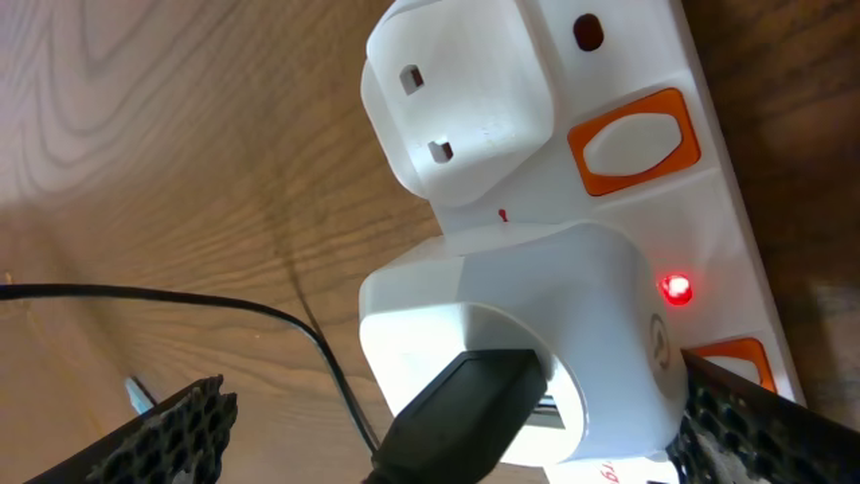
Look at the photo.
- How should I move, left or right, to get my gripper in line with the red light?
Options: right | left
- right
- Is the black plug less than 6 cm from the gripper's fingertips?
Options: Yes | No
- Yes
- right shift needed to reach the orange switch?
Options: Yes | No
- Yes
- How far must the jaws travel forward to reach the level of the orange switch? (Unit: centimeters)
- 1.3 cm
